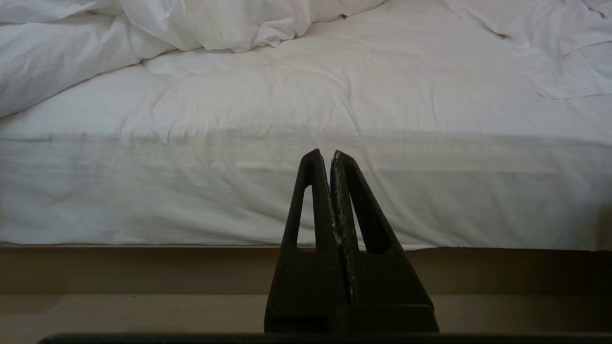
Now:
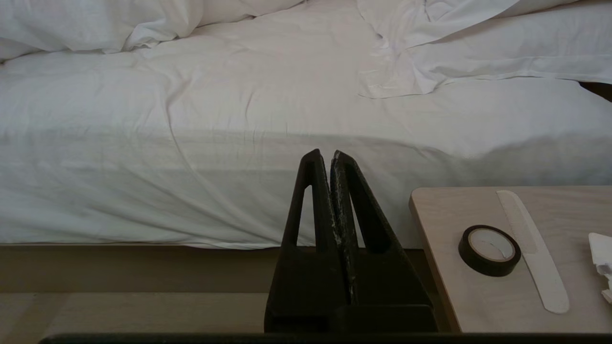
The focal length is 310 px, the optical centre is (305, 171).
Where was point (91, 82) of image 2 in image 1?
[256, 80]
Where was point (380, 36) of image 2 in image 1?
[504, 36]
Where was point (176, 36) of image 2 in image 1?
[295, 35]
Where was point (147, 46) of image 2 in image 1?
[270, 45]
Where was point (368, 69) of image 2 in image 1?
[527, 69]
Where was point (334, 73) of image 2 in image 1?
[495, 73]
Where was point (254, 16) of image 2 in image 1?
[346, 16]
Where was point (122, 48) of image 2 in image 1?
[250, 47]
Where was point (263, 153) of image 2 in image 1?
[452, 154]
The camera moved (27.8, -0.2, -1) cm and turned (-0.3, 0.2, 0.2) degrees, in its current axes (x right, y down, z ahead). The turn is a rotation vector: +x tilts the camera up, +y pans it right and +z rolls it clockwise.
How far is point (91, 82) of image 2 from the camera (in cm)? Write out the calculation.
Same point in image 1: (256, 80)
Lens distortion: small
Without the rotation = (256, 80) rotated by (0.3, -0.2, -0.2) degrees = (254, 78)
Parallax in x = 254 − 91 = 163 px
Pixels from centre = 254 − 305 = -51 px
Depth = (focal length × move right − pixels from centre × move ahead) ÷ parallax = (310 × 27.8 − (-51) × (-1)) ÷ 163 = (8618 − 51) ÷ 163 = 8567 ÷ 163 = 52.6 cm
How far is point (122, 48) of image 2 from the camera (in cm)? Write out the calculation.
Same point in image 1: (250, 47)
Lens distortion: small
Without the rotation = (250, 47) rotated by (0.3, -0.2, -0.2) degrees = (248, 45)
Parallax in x = 248 − 122 = 126 px
Pixels from centre = 248 − 305 = -57 px
Depth = (focal length × move right − pixels from centre × move ahead) ÷ parallax = (310 × 27.8 − (-57) × (-1)) ÷ 126 = (8618 − 57) ÷ 126 = 8561 ÷ 126 = 67.9 cm
